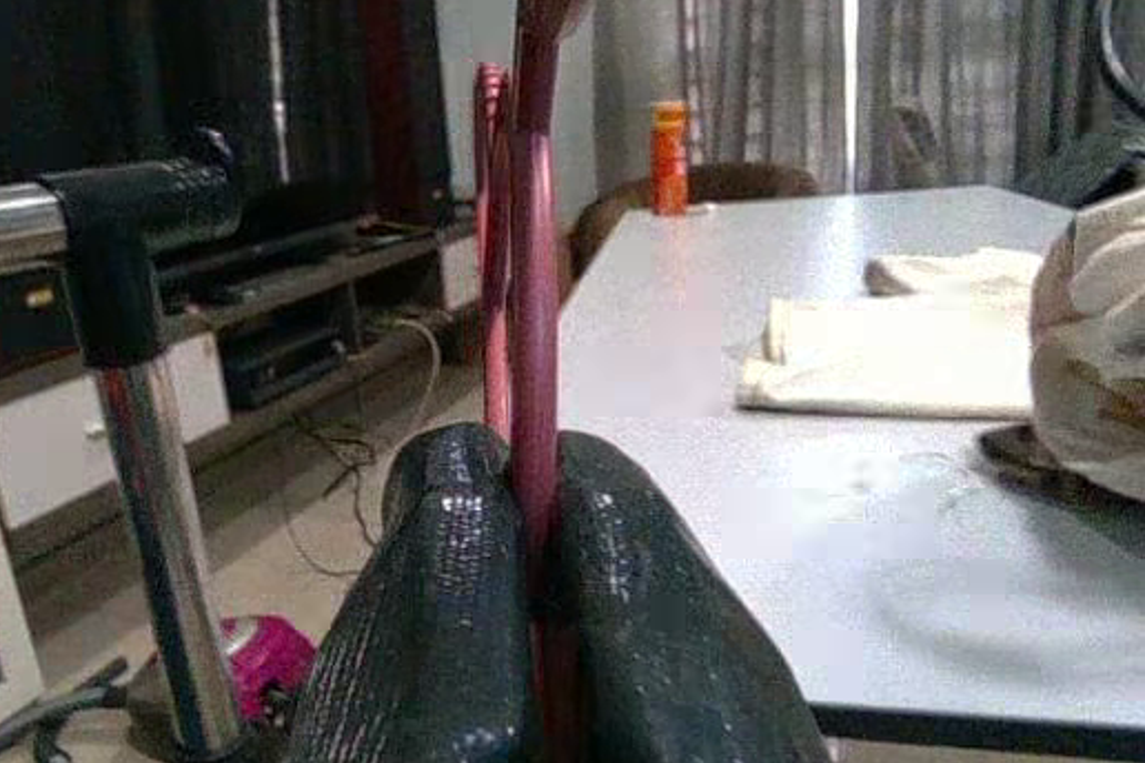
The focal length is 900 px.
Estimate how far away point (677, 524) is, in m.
0.075
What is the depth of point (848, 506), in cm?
48.3
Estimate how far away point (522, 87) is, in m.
0.080
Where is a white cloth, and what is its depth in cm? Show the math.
Location: (1090, 291)
Opposite edges: (1089, 209), (1089, 477)
Size in the image = 477 - 209 = 268 px
True size ≈ 13.5 cm
Distance = focal length × true size / size in the image = 900 × 13.5 / 268 = 45.3 cm
